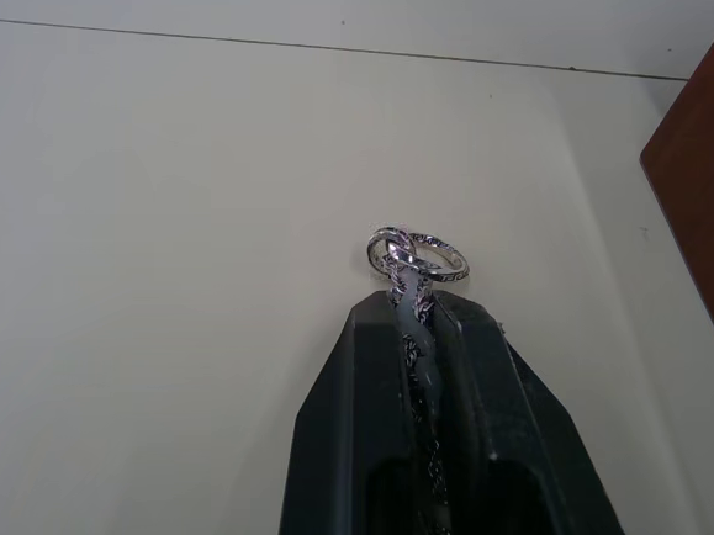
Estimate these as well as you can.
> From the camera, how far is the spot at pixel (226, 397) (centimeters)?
9 cm
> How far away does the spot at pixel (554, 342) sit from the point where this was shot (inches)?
4 in
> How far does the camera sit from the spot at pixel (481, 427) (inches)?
2 in
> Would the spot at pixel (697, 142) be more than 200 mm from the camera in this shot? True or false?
False
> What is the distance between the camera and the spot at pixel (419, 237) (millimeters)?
110 mm
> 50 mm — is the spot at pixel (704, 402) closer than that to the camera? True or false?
False
